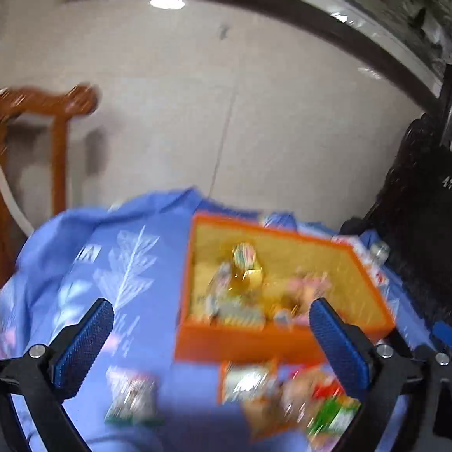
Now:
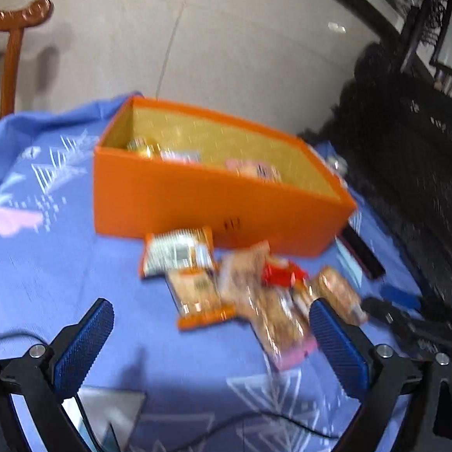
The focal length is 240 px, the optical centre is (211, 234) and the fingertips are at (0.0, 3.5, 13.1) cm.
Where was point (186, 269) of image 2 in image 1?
[256, 399]
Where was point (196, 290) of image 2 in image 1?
[263, 415]
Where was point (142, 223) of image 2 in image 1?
[218, 357]
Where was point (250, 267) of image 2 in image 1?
[305, 391]
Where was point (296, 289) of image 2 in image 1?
[339, 401]
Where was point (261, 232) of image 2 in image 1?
[315, 356]
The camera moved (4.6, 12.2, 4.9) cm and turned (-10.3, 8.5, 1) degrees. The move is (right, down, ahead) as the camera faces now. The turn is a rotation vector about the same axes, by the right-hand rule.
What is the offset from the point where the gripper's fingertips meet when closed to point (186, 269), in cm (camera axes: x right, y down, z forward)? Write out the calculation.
Match in image 1: (256, 399)
Lens distortion: too large to triangulate
Depth by eye: about 23.1 cm
Right of the camera = (x - centre x) * depth / focal length = (186 - 211) * 23.1 / 240 = -2.4 cm
Down from the camera = (y - centre y) * depth / focal length = (269 - 234) * 23.1 / 240 = 3.4 cm
From the fingertips = (right, down, depth) - fingertips = (-2.4, 3.4, 23.1) - (0.0, 3.5, 13.1) = (-2.4, -0.1, 10.0) cm
Between the fingers? no
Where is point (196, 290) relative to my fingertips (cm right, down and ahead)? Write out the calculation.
Match in image 1: (263, 415)
Lens distortion: too large to triangulate
Depth by eye: about 21.7 cm
Right of the camera = (x - centre x) * depth / focal length = (196 - 211) * 21.7 / 240 = -1.4 cm
Down from the camera = (y - centre y) * depth / focal length = (290 - 234) * 21.7 / 240 = 5.1 cm
From the fingertips = (right, down, depth) - fingertips = (-1.4, 5.1, 21.7) - (0.0, 3.5, 13.1) = (-1.4, 1.6, 8.6) cm
Between the fingers? no
